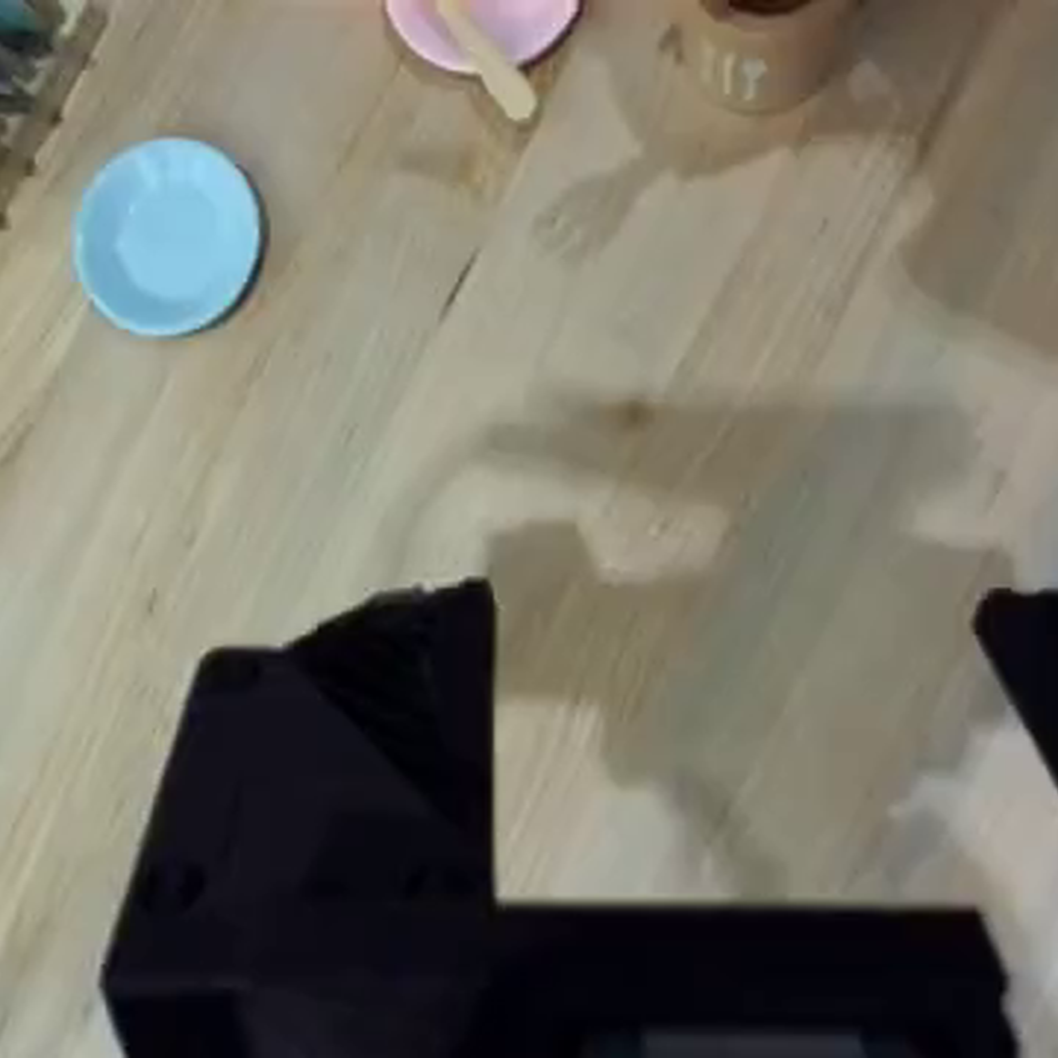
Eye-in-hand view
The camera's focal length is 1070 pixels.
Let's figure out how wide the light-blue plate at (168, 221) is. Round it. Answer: The estimated width of the light-blue plate at (168, 221) is 8 centimeters.
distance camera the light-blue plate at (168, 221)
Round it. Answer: The camera is separated from the light-blue plate at (168, 221) by 43 centimeters.
